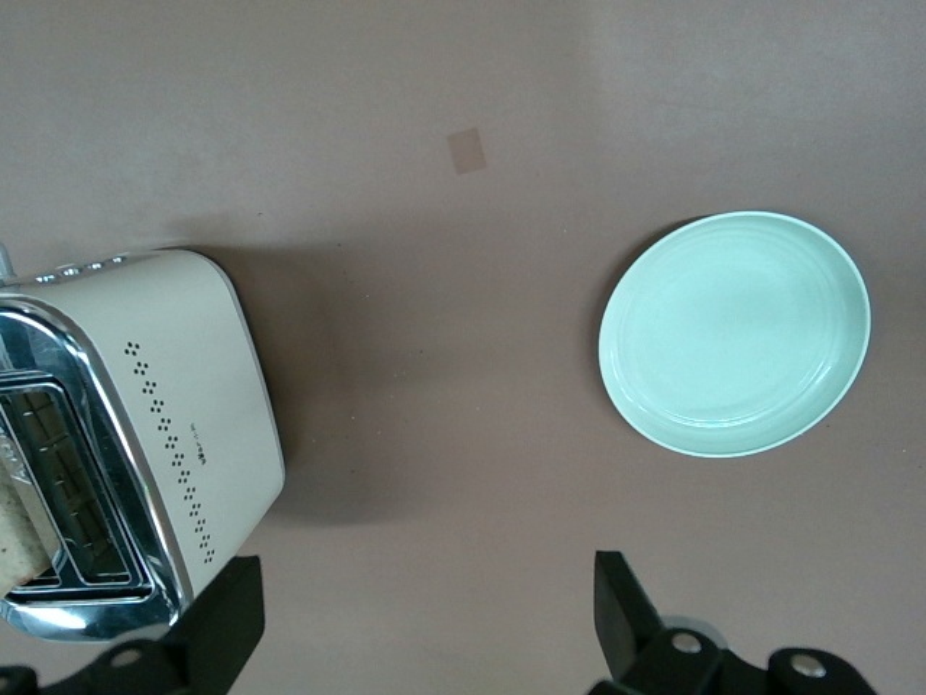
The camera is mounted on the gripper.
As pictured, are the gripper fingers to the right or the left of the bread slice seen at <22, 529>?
right

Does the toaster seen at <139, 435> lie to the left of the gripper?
yep

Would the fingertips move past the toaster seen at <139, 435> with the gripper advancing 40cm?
yep

